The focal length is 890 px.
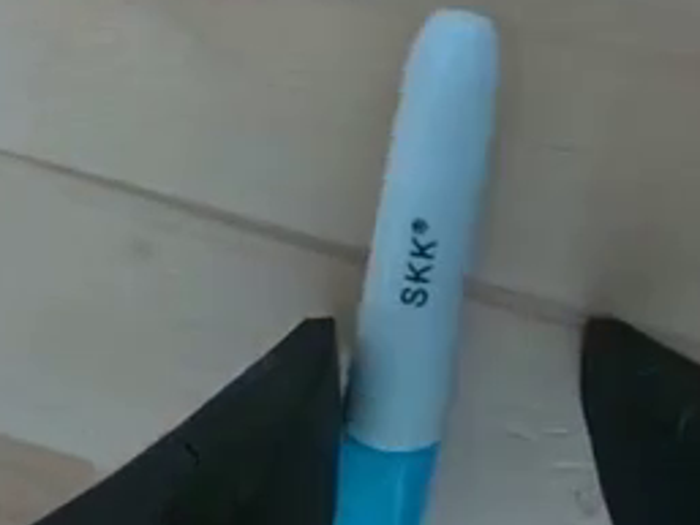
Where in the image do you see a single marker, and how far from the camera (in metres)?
(409, 257), 0.088 metres

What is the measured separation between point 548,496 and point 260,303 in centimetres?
3.9

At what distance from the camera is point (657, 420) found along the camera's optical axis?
0.083 meters

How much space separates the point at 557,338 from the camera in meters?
0.092

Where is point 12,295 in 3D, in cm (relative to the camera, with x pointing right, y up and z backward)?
(-3.8, -0.4, -10.1)

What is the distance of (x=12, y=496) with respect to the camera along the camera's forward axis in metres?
0.113

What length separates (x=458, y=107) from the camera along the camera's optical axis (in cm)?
8.3

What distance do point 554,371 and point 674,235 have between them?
0.019m

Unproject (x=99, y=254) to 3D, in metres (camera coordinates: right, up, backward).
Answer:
(-0.027, 0.001, -0.097)

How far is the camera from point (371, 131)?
87mm

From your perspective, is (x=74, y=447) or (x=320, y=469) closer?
(x=320, y=469)

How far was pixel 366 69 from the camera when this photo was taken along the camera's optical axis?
85 mm

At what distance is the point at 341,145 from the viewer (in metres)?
0.088

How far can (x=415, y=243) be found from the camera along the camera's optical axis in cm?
8.8

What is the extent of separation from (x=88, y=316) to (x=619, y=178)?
0.195 feet

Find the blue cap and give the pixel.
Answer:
[382, 490]

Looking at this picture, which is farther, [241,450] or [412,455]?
[412,455]
